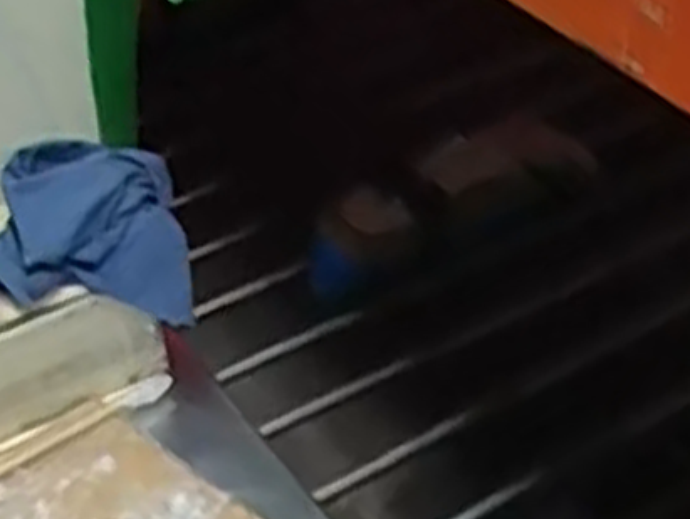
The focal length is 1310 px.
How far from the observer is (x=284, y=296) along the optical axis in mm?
949

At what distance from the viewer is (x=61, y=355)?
0.81 metres

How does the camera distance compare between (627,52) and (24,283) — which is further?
(24,283)

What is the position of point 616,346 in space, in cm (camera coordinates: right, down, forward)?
(19.0, 6.1, 93.0)

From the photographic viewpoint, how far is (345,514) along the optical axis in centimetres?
97.6

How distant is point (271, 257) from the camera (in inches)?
41.42

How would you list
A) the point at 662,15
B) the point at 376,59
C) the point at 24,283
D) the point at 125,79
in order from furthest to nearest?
1. the point at 376,59
2. the point at 125,79
3. the point at 24,283
4. the point at 662,15

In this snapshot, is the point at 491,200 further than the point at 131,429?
Yes

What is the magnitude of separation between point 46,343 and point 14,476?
0.08 metres

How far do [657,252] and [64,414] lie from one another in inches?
17.92

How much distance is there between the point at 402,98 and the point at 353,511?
1.496 feet

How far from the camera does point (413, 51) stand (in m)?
1.25

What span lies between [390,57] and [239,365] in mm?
433

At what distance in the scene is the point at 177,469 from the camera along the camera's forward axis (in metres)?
0.78

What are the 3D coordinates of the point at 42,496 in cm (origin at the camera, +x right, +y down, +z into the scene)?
(-17.9, 14.0, 77.4)

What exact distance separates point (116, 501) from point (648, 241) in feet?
1.51

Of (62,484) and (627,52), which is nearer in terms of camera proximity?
(627,52)

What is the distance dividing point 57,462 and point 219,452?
0.353ft

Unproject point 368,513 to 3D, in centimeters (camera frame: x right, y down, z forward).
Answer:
(1.7, 18.6, 97.3)

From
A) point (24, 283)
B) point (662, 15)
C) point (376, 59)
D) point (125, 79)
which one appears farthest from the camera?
point (376, 59)

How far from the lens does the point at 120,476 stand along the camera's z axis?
78.1cm

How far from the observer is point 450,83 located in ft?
4.21

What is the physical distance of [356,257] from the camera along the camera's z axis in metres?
0.94
